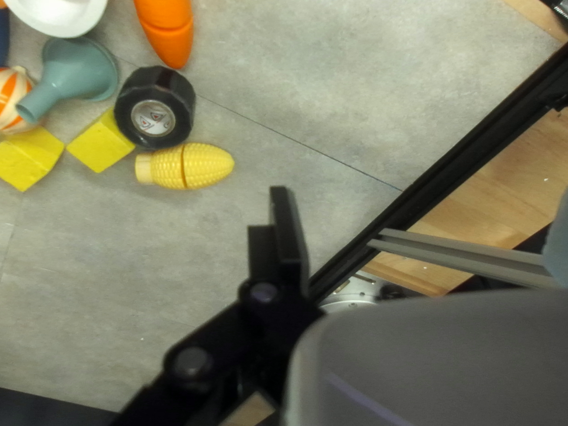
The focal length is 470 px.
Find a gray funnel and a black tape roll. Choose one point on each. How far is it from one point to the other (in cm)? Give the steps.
Gray funnel: pixel (78, 61), depth ≈ 31.9 cm
Black tape roll: pixel (156, 99), depth ≈ 32.2 cm
Difference in the image plane ≈ 5.9 cm
Depth difference = 32.2 - 31.9 = 0.3 cm
Total distance = √(difference in the image plane² + depth difference²) = √(5.9² + 0.3²) = 5.9 cm
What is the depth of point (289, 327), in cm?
9.6
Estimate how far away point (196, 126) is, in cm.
37.4
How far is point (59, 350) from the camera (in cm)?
63.0
